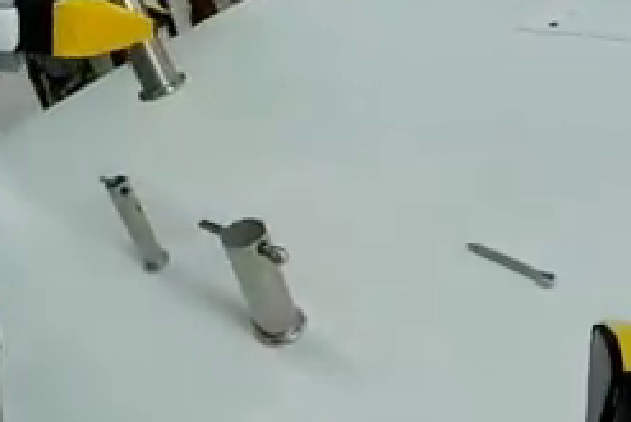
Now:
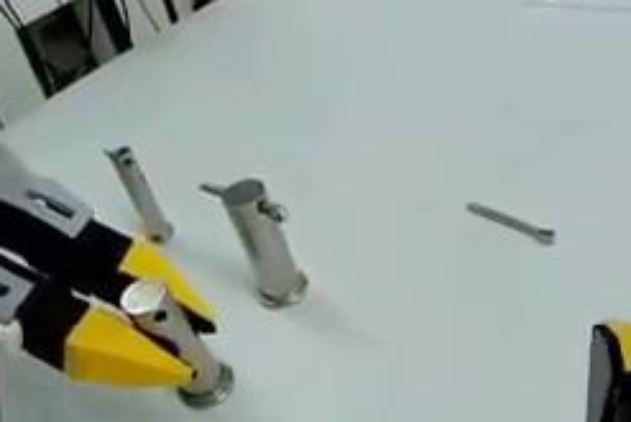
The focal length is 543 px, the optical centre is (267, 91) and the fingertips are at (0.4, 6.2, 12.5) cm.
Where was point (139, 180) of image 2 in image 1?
[134, 209]
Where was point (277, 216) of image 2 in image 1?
[276, 257]
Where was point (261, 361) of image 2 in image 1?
[256, 395]
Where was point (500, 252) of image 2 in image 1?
[499, 294]
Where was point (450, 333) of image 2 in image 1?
[447, 375]
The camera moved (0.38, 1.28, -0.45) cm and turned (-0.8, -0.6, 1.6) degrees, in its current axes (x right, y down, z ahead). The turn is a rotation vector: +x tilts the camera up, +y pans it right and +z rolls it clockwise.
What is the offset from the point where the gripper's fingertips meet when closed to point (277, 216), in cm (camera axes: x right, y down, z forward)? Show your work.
In image 1: (276, 257)
Lens distortion: too large to triangulate
Depth ≈ 22.1 cm
Right of the camera = (x - centre x) × depth / focal length = (277 - 267) × 22.1 / 543 = 0.4 cm
Down from the camera = (y - centre y) × depth / focal length = (216 - 91) × 22.1 / 543 = 5.1 cm
Offset = (right, down, depth) - fingertips = (0.4, 5.1, 22.1) - (0.4, 6.2, 12.5) = (0.0, -1.1, 9.6) cm
Between the fingers? no
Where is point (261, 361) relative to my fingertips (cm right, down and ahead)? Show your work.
In image 1: (256, 395)
Lens distortion: too large to triangulate
Depth ≈ 21.6 cm
Right of the camera ≈ -0.2 cm
Down from the camera ≈ 11.8 cm
Offset = (right, down, depth) - fingertips = (-0.2, 11.8, 21.6) - (0.4, 6.2, 12.5) = (-0.6, 5.6, 9.1) cm
Between the fingers? no
